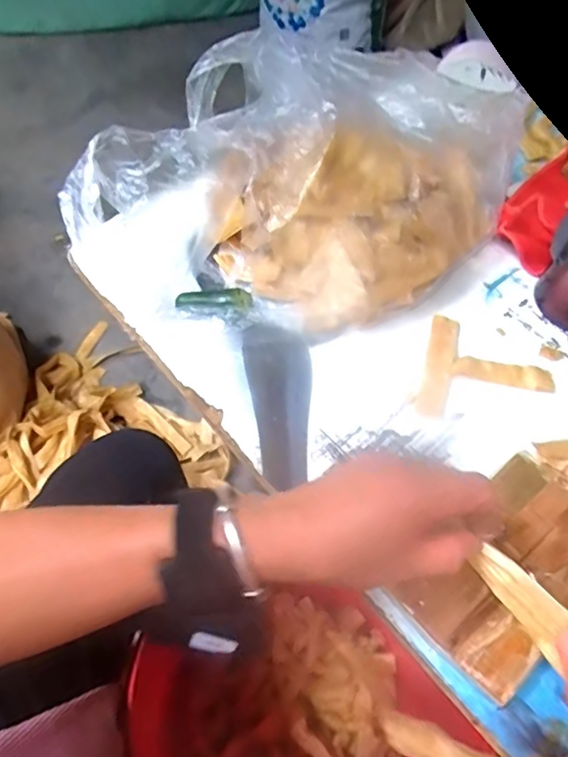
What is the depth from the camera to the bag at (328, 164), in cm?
50.3
